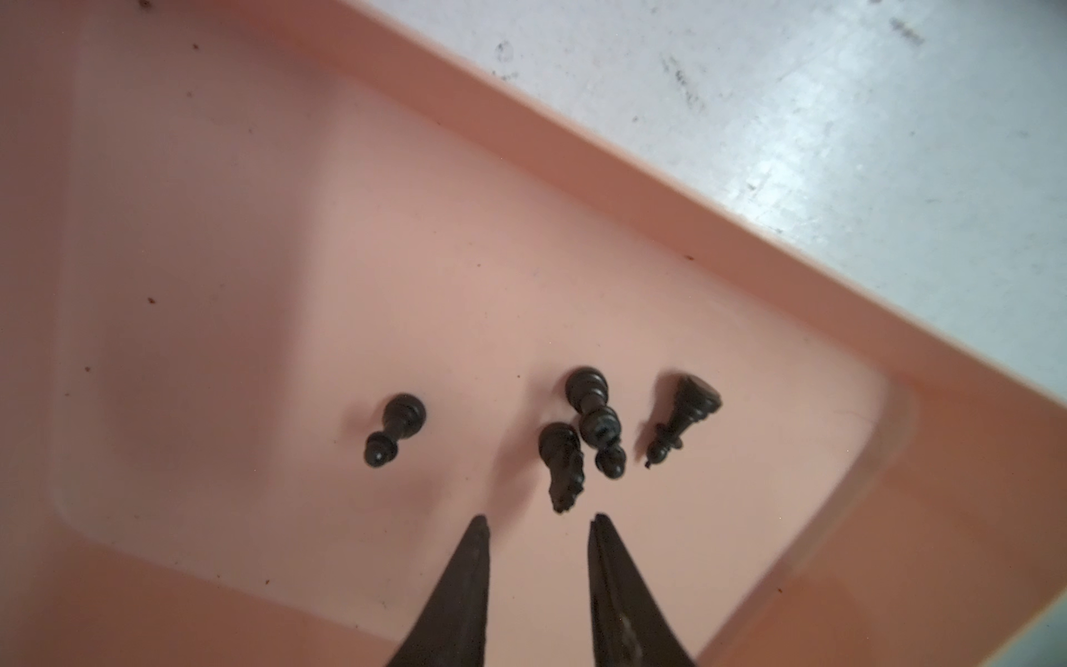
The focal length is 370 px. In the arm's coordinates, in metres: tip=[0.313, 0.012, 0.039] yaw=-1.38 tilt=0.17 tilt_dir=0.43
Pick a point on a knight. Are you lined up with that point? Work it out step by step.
Knight: at (561, 463)
Spot straight below the gripper: (536, 465)
Gap right in the image ≈ 0.008 m
Gap up in the image ≈ 0.010 m
Image right, in the arm's axes = (cos(yaw), sin(yaw)) = (cos(-1.38), sin(-1.38)) = (0.190, -0.982)
Image up, in the arm's axes = (-sin(yaw), cos(yaw)) = (0.982, 0.190)
Move = gap right × image right + gap up × image up = 0.008 × (0.190, -0.982) + 0.010 × (0.982, 0.190) = (0.011, -0.006) m
Target = tip + move = (0.313, 0.012) + (0.011, -0.006) = (0.324, 0.006) m
Distance to move = √(0.011² + (-0.006)²) = 0.013 m
Lined up (within 0.02 m)? 0.013 < 0.02, so yes
